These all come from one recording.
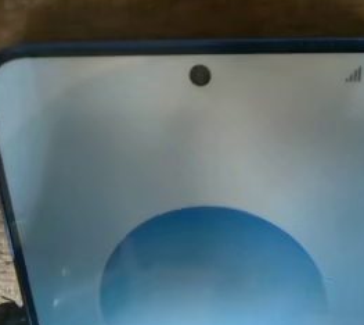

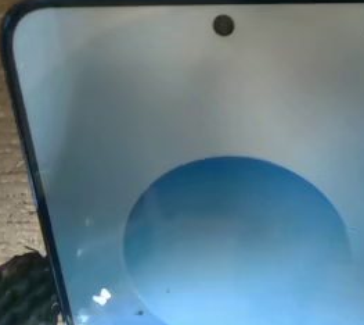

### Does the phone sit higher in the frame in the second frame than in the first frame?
yes

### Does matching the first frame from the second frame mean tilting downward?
no

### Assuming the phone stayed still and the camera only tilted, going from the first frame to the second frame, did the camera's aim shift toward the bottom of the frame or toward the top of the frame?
toward the bottom of the frame

